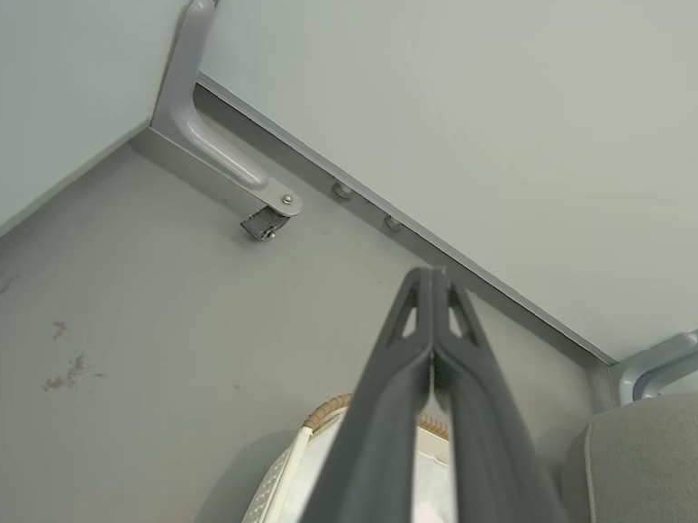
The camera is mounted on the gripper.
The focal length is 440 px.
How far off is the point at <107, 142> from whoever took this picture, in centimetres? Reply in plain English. In this image, the depth of the point at <107, 142> is roughly 51.8 centimetres.
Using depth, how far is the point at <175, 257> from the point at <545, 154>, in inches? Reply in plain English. The point at <545, 154> lies at a distance from the point at <175, 257> of about 20.7 inches.
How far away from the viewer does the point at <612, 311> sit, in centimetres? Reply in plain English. The distance between the lens and the point at <612, 311> is 76.1 centimetres.
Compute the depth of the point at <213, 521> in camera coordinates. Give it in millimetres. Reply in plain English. In this image, the depth of the point at <213, 521> is roughly 460 millimetres.
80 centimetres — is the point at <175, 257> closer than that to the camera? Yep
